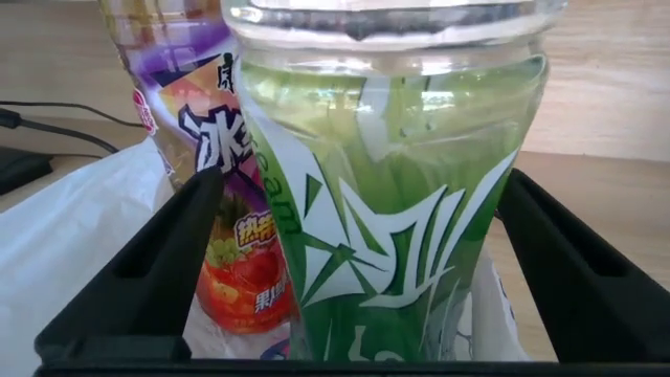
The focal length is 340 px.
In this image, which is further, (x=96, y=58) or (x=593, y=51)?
(x=96, y=58)

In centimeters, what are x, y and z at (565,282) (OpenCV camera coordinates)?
(5.5, 2.2, 8.3)

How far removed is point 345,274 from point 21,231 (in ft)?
0.530

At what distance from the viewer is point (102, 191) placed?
179 mm

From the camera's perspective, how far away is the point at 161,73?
11.0 cm

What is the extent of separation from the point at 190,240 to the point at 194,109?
47 millimetres

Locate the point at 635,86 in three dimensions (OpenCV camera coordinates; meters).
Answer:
(0.267, -0.092, 0.306)

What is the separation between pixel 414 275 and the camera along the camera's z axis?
0.081m

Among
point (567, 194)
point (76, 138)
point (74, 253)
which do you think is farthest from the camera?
point (76, 138)

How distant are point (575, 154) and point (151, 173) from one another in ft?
1.251

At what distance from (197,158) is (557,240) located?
117 millimetres

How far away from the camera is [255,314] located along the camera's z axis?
17.6cm

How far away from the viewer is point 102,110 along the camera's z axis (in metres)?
0.466

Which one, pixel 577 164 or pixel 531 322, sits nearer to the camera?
pixel 531 322

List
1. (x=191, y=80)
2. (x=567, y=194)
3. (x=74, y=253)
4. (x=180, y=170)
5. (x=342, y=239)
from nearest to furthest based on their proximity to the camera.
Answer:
(x=342, y=239) → (x=191, y=80) → (x=180, y=170) → (x=74, y=253) → (x=567, y=194)

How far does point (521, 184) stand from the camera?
0.109 m

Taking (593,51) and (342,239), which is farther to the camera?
(593,51)

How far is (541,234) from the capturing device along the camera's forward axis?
93mm

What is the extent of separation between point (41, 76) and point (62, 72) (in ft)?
0.131

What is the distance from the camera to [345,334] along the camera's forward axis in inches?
3.65

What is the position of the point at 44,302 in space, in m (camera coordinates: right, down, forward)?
(-0.125, 0.048, 0.148)

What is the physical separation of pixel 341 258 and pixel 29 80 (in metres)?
0.602

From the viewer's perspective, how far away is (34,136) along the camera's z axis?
42.1 cm
